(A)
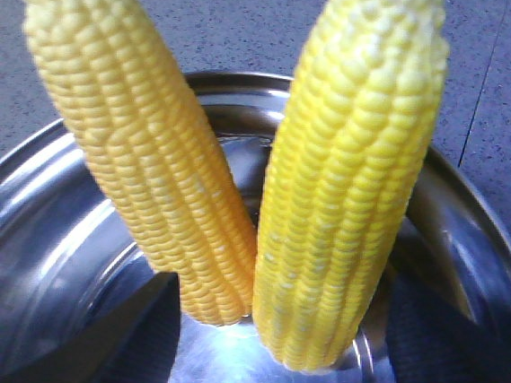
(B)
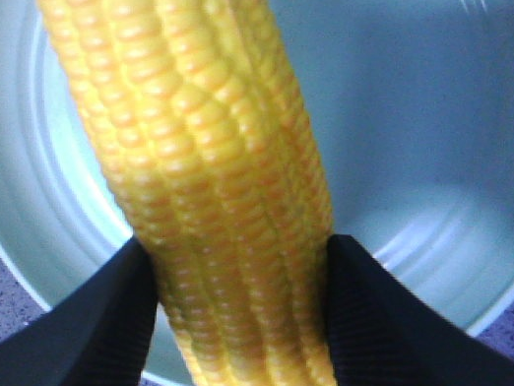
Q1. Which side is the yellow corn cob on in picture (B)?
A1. left

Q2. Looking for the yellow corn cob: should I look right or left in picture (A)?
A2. left

